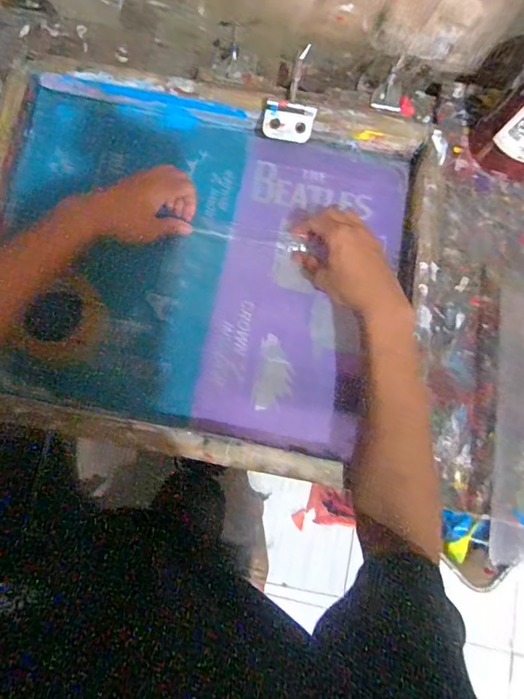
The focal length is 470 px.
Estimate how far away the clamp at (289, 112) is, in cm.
57.3
